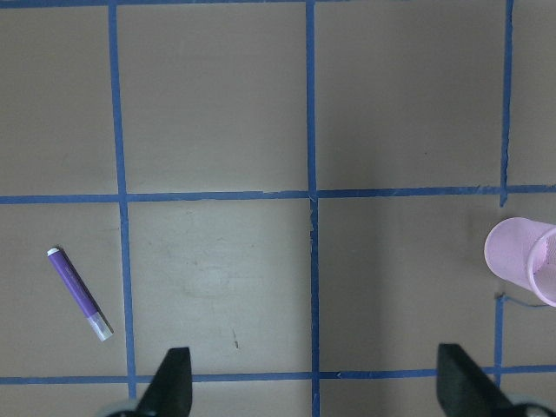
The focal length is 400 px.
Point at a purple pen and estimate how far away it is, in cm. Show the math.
Position in the image: (79, 293)
Endpoints: (52, 248), (108, 338)
Size in the image = √((108 − 52)² + (338 − 248)²) = 106 px
Real size ≈ 13.5 cm
Distance from the camera = focal length × real size ÷ size in the image = 400 × 13.5 ÷ 106 = 50.9 cm
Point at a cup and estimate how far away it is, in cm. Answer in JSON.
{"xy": [526, 261], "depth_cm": 42.1}
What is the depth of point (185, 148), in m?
0.503
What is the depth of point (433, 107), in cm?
50.0
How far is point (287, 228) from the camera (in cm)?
51.3
